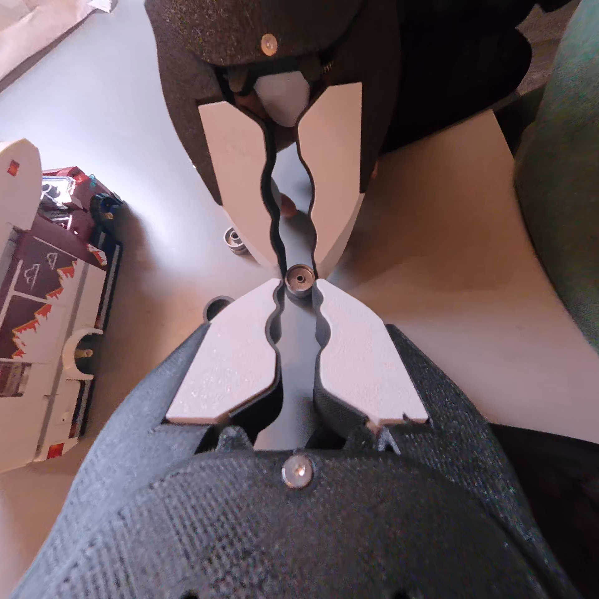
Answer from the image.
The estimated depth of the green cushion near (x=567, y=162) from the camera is 13.7cm.
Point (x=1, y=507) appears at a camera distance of 14.5cm.
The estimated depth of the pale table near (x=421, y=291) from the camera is 15.9cm.
